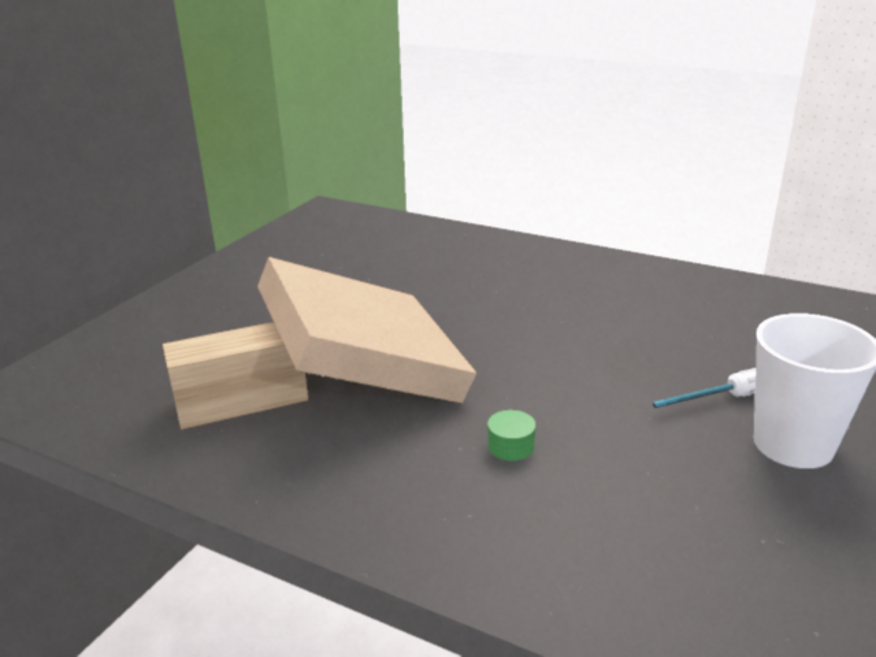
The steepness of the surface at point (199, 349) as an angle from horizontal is 0°.
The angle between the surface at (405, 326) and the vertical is 64°.
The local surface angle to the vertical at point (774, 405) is 8°.
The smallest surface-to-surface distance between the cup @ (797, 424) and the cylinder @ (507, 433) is 170 mm.
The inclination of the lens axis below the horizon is 29°.
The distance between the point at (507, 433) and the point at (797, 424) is 213 mm.
